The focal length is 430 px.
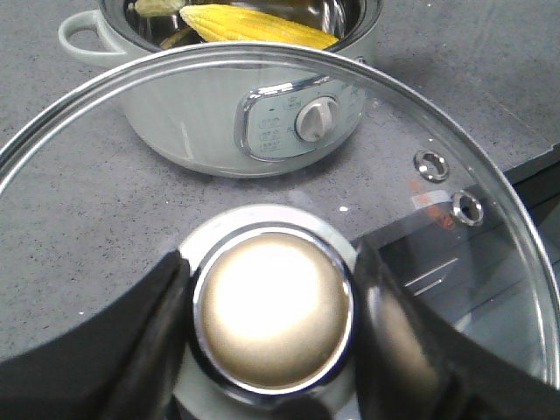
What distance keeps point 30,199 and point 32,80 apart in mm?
184

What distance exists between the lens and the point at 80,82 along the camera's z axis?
1.630ft

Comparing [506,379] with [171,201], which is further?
[171,201]

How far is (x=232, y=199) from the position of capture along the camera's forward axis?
1.290ft

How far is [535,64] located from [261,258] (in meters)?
0.571

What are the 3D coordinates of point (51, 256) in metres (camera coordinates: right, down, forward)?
(-0.185, 0.053, 0.349)

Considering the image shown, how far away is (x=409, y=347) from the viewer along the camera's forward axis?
8.3 cm

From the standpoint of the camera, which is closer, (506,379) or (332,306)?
(506,379)

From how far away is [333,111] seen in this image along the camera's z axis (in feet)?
1.095

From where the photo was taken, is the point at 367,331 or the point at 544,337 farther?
the point at 544,337

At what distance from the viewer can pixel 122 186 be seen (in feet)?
1.308

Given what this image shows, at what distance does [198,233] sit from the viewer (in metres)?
0.121

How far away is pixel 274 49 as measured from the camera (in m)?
0.184

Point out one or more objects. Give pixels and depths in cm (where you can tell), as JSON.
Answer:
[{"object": "corn", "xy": [255, 26], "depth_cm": 41.6}, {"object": "pot", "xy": [193, 122], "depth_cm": 33.6}, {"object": "steel-rimmed glass lid", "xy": [490, 175]}]

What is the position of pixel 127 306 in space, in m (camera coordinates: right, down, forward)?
(-0.030, 0.023, 0.085)

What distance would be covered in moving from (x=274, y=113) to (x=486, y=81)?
0.329 m

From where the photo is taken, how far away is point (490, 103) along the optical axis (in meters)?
0.492

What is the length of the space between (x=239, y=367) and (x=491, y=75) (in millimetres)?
535
